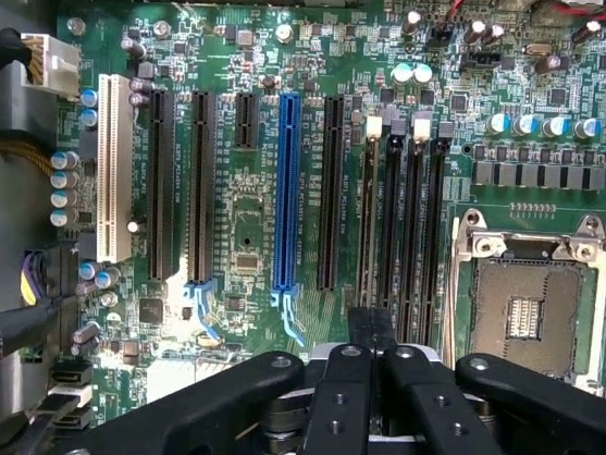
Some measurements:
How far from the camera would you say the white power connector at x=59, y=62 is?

18.4 centimetres

